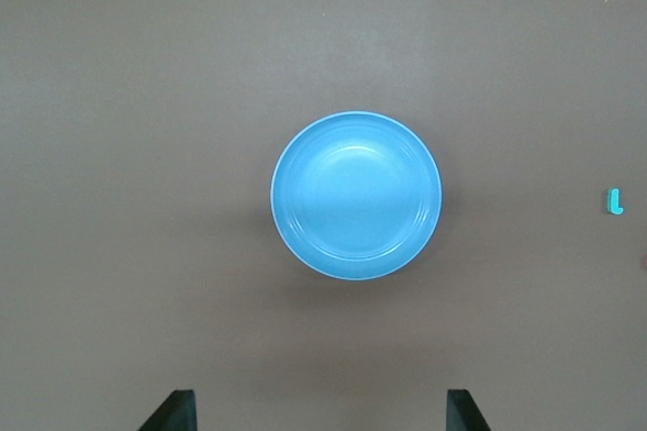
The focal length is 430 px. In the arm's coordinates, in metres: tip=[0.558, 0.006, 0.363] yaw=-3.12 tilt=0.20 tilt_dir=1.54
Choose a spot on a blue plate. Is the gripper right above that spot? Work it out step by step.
Blue plate: at (357, 186)
Going straight down, the gripper lands at: (343, 204)
Gap right in the picture ≈ 0.016 m
Gap up in the picture ≈ 0.022 m
Picture right, in the arm's axes = (cos(yaw), sin(yaw)) = (cos(-3.12), sin(-3.12)) = (-1.000, -0.022)
Picture up, in the arm's axes = (-sin(yaw), cos(yaw)) = (0.022, -1.000)
Move = gap right · picture right + gap up · picture up = 0.016 · (-1.000, -0.022) + 0.022 · (0.022, -1.000) = (-0.016, -0.022) m
Goal = tip + move = (0.558, 0.006) + (-0.016, -0.022) = (0.542, -0.016) m
Distance to move = √((-0.016)² + (-0.022)²) = 0.027 m
Lined up (within 0.02 m)? 0.027 ≥ 0.02, so no
